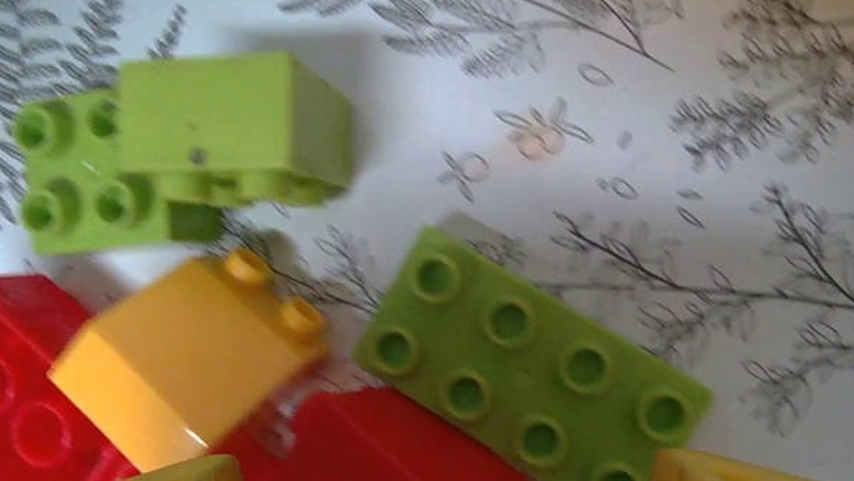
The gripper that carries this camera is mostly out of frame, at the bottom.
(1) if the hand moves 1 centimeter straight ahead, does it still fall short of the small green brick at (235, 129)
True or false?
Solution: true
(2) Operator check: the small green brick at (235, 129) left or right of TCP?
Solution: left
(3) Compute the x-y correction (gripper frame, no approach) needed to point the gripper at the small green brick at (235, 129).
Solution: left: 3.5 cm, then up: 5.2 cm
